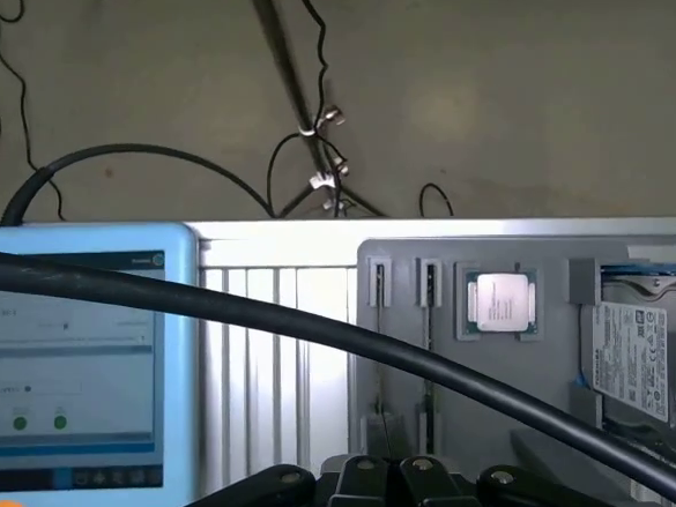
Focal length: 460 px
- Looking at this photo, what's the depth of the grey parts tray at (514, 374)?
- Approx. 0.340 m.
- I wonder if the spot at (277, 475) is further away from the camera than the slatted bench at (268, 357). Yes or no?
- No.
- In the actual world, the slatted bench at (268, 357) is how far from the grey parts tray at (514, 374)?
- Approx. 0.189 m.
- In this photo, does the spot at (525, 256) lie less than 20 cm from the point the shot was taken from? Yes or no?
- No.
